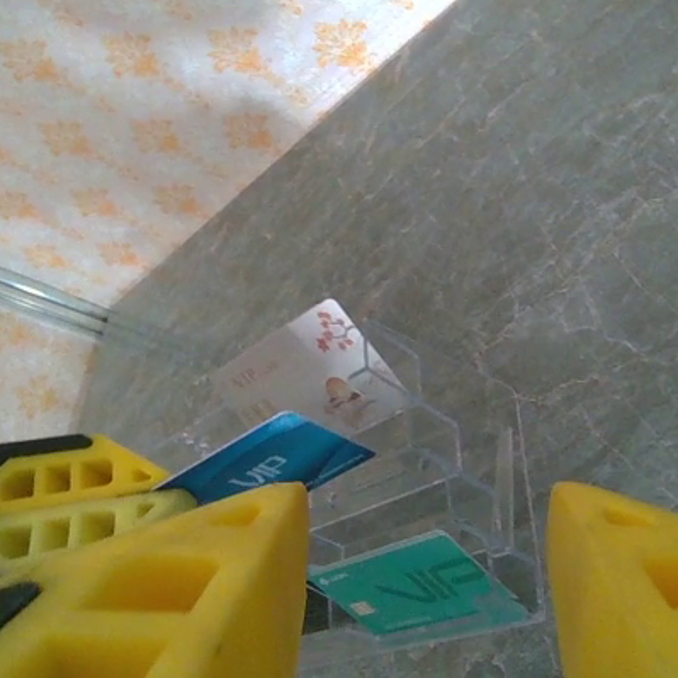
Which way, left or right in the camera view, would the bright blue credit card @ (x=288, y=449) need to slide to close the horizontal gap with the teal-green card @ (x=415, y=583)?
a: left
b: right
b
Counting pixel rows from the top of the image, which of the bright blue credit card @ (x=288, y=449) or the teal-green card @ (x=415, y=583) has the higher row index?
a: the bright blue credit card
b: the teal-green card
b
